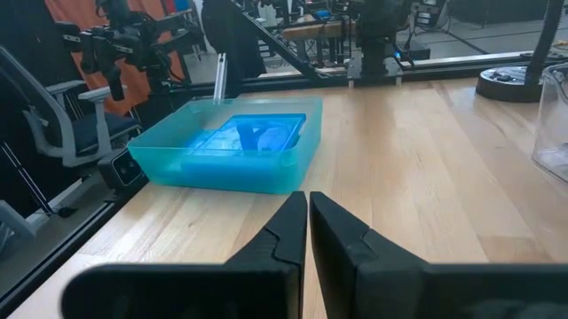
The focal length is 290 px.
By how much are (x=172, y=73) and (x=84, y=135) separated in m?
1.205

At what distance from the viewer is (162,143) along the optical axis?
44.1 cm

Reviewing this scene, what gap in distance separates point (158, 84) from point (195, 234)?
0.648 m

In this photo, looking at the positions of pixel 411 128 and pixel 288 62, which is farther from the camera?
pixel 288 62

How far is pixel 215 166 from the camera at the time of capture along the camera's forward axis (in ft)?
1.170

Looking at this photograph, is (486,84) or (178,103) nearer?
(486,84)

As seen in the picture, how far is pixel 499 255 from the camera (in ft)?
0.779

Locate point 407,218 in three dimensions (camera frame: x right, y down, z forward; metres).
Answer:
(0.127, 0.061, 0.291)

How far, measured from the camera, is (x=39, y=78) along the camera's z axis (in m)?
1.529

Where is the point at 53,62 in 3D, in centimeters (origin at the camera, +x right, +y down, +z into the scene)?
(-128.2, -54.0, 159.3)

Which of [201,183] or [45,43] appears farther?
[45,43]

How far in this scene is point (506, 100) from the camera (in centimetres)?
48.9

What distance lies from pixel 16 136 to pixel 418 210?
206.0cm

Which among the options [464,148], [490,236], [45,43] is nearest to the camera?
[490,236]

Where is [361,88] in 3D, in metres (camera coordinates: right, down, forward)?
(0.182, -0.162, 0.657)

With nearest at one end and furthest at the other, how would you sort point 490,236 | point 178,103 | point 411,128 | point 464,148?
point 490,236
point 464,148
point 411,128
point 178,103

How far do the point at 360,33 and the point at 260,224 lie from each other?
0.521 meters

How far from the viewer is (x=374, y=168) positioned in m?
0.376

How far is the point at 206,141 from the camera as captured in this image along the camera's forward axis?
17.39 inches

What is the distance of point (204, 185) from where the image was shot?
38.6 cm

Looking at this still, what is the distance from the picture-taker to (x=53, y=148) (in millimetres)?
1666

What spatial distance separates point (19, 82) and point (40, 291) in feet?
5.553

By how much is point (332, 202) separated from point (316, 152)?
1.137 ft
